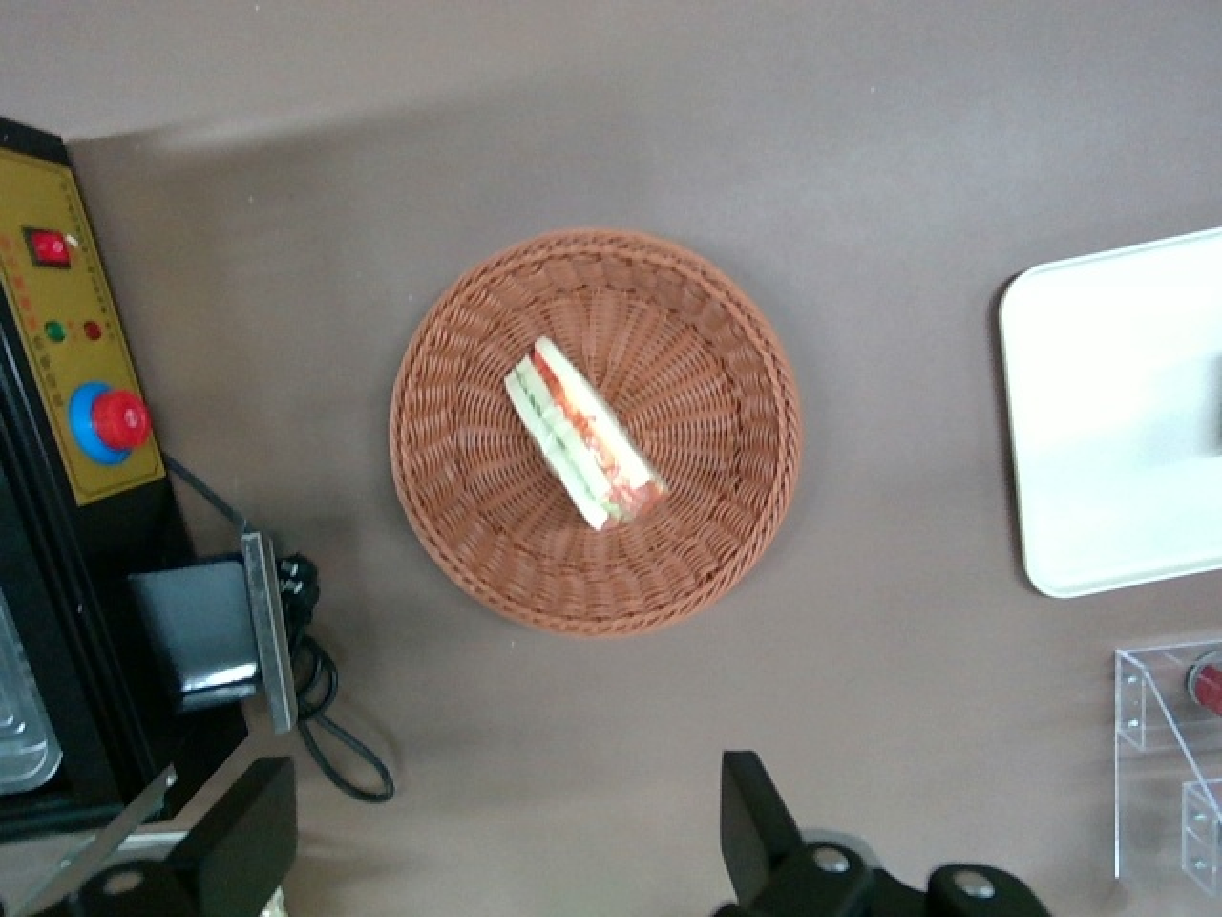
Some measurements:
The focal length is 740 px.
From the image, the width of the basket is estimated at 29.5 centimetres.
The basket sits 55.9 centimetres from the camera.
